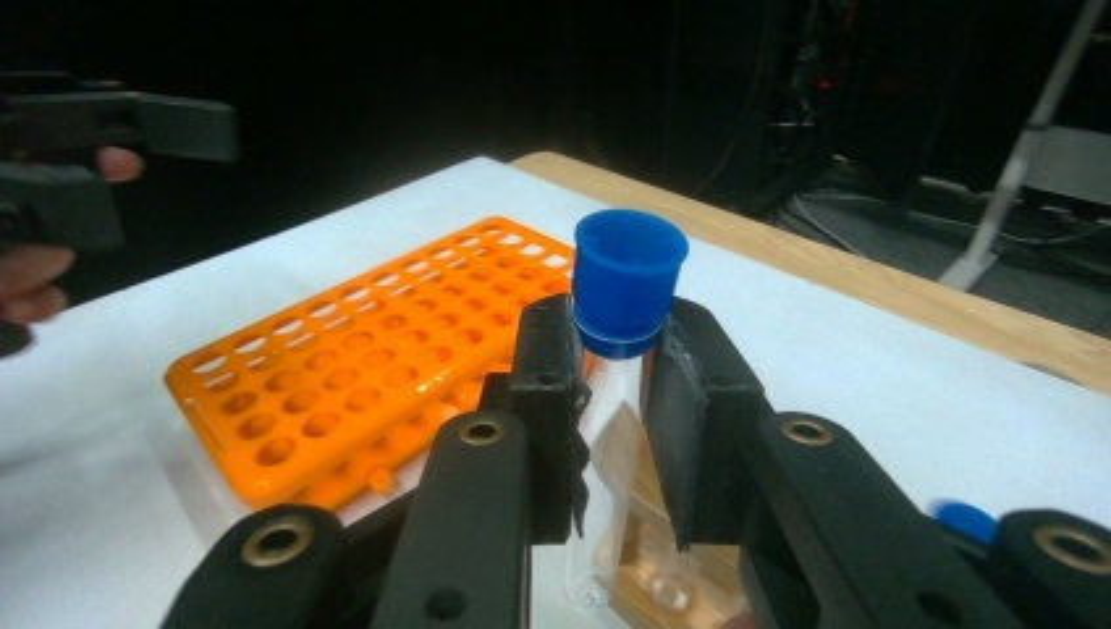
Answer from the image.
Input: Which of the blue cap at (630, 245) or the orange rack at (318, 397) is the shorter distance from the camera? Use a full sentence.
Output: Comparing the blue cap at (630, 245) and the orange rack at (318, 397), the smaller distance from the camera belongs to the blue cap.
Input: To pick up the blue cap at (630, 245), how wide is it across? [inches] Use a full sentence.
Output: To fit around the blue cap at (630, 245), the fingers should spread 0.5 inches.
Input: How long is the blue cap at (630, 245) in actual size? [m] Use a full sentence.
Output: From one end to the other, the blue cap at (630, 245) is roughly 0.020 metres.
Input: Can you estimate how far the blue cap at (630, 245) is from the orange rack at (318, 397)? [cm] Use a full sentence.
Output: The direct distance between the orange rack at (318, 397) and the blue cap at (630, 245) works out to 25.4 centimetres.
